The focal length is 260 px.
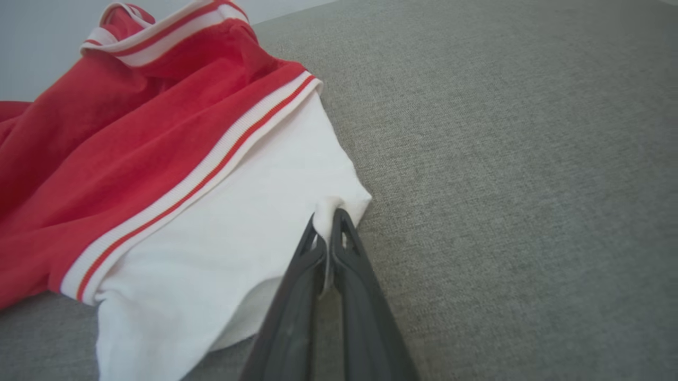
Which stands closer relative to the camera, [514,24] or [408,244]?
[408,244]

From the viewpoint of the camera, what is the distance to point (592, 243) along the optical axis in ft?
0.283

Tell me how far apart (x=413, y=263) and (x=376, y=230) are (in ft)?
0.060

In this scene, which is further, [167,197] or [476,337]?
[167,197]

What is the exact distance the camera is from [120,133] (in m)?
0.130

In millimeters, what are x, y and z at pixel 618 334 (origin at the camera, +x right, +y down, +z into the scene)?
(85, 45, 73)

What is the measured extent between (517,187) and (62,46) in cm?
60.5

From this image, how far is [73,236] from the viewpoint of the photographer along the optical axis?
106mm

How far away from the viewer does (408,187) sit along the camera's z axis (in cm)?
10.8

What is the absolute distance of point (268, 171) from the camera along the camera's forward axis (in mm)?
118

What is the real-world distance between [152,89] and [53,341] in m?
0.128

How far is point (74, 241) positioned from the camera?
105 mm

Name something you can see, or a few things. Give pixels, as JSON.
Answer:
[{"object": "white sleeve", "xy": [253, 228]}]

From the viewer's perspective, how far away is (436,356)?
7.9 cm

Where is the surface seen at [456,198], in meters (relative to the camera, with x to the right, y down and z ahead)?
(0.047, 0.004, 0.103)

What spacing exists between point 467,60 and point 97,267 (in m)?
0.209

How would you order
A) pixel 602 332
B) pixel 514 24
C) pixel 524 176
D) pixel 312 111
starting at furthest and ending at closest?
pixel 514 24 → pixel 312 111 → pixel 524 176 → pixel 602 332

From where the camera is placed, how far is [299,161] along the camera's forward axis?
0.388 feet
